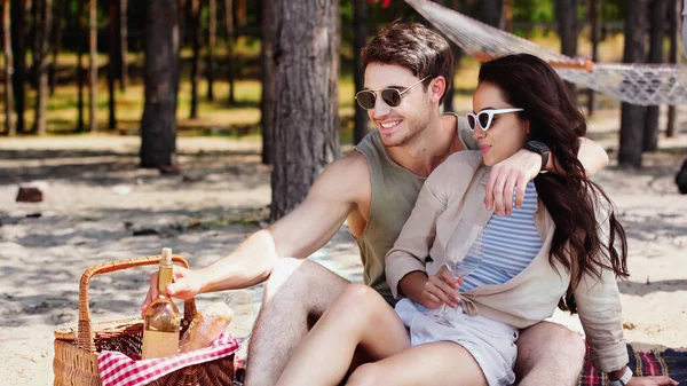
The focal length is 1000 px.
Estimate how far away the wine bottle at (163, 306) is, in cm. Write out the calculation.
Endpoints: (166, 247), (159, 358)
Actual size ~ 29.1 cm
Apparent size = sqrt((166 - 159)**2 + (358 - 247)**2) = 111 px
Depth = focal length * actual size / apparent size = 1000 * 29.1 / 111 = 262.2 cm
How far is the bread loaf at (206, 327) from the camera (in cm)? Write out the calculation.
Endpoints: (180, 352), (228, 306)
Actual size ~ 18.0 cm
Apparent size = sqrt((228 - 180)**2 + (352 - 306)**2) = 66 px
Depth = focal length * actual size / apparent size = 1000 * 18.0 / 66 = 272.7 cm
